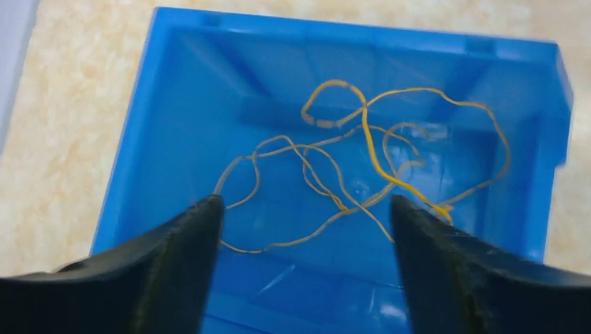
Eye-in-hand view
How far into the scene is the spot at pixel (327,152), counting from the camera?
The estimated depth of the spot at pixel (327,152) from the camera is 0.268 m.
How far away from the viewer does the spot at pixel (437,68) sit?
Judging by eye, the spot at pixel (437,68) is 0.166 m from the camera.
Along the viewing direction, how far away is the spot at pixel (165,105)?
The camera sees the spot at pixel (165,105) at a depth of 0.196 m.
